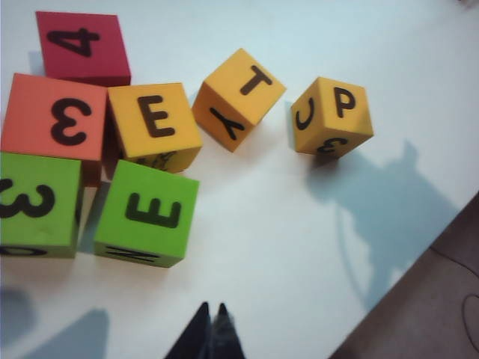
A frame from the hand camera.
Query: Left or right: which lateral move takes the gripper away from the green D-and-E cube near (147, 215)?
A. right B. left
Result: A
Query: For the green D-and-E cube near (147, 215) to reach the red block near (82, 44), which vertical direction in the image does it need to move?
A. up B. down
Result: A
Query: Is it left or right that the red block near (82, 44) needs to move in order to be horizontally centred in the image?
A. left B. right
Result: B
